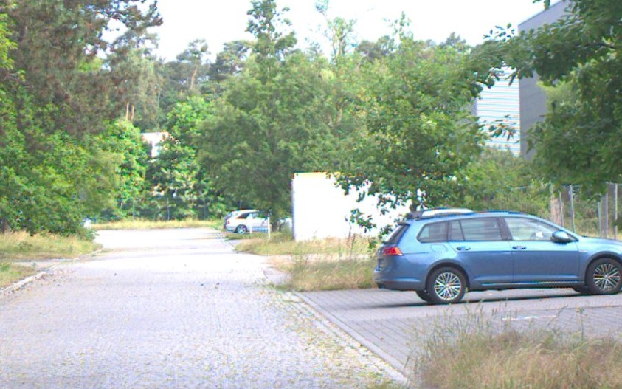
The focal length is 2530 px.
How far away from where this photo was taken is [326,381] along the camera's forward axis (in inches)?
925

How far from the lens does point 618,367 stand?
62.7ft

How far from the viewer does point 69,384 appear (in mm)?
22427

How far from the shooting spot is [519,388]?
1913 centimetres

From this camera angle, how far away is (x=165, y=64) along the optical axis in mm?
70310

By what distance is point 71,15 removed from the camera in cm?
5521
